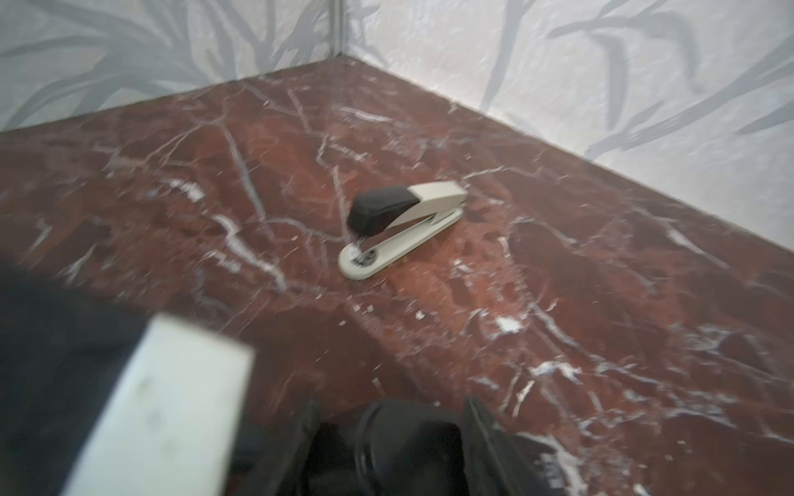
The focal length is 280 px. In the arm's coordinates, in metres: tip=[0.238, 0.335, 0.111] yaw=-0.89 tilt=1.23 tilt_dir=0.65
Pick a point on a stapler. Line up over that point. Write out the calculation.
Stapler: pixel (387, 207)
Spot straight below the gripper: (383, 409)
Gap right in the picture ≈ 0.006 m
Gap up in the picture ≈ 0.144 m
Picture right, in the arm's axes = (cos(yaw), sin(yaw)) = (cos(-0.89), sin(-0.89)) = (0.629, -0.777)
Picture up, in the arm's axes = (-sin(yaw), cos(yaw)) = (0.777, 0.629)
Move = gap right × picture right + gap up × picture up = 0.006 × (0.629, -0.777) + 0.144 × (0.777, 0.629) = (0.116, 0.086) m
Target = tip + move = (0.238, 0.335) + (0.116, 0.086) = (0.354, 0.421) m
Distance to move = √(0.116² + 0.086²) = 0.144 m
Lined up before the move (within 0.02 m)? 0.144 ≥ 0.02, so no
